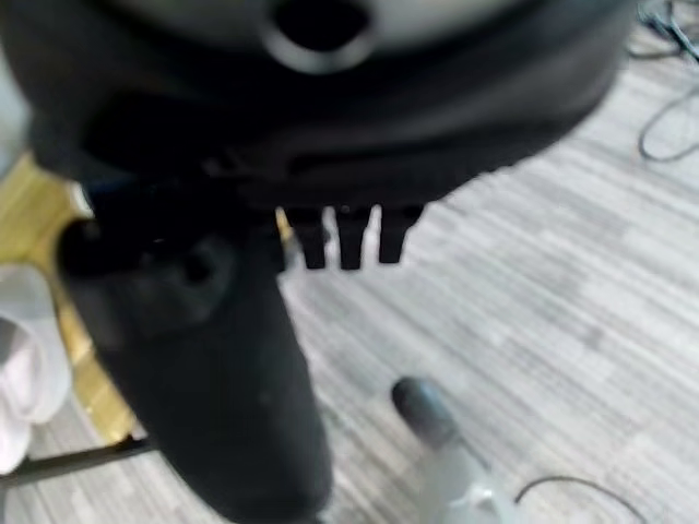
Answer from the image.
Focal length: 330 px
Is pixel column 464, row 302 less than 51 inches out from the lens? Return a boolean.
True
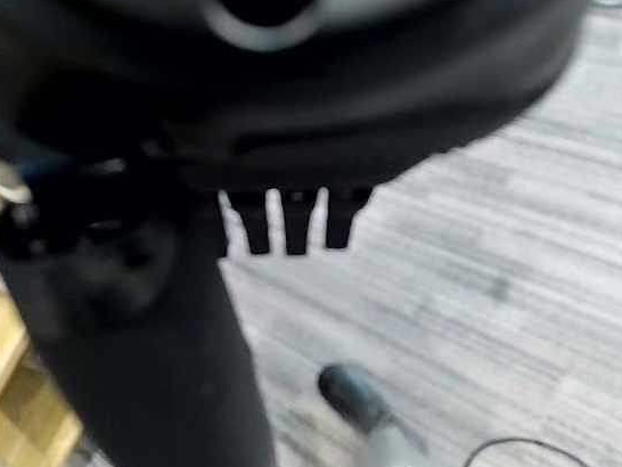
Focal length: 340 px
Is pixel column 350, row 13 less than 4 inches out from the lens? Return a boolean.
True
